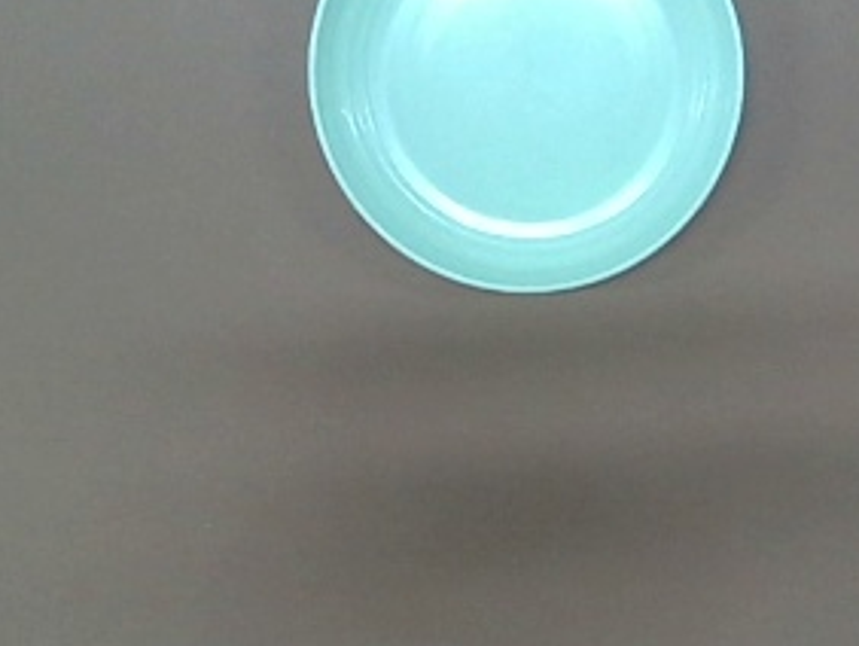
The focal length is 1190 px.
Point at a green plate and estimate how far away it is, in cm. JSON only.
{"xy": [522, 44], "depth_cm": 55.1}
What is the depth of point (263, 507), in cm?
60.0
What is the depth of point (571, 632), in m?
0.611
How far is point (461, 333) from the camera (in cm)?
58.2
